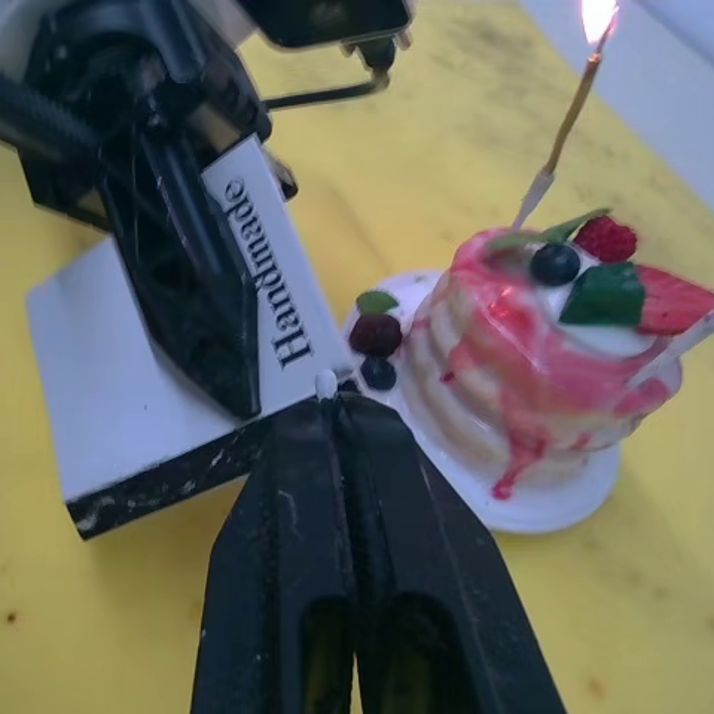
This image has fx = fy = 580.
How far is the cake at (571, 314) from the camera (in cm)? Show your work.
Physical size ≈ 9.4 cm
Edges: (461, 461), (633, 232)
Apparent size = √((633 − 461)² + (461 − 232)²) = 286 px
Depth = focal length × physical size / apparent size = 580 × 9.4 / 286 = 19.1 cm
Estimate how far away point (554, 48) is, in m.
0.49
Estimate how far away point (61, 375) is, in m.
0.15
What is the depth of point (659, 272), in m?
0.19
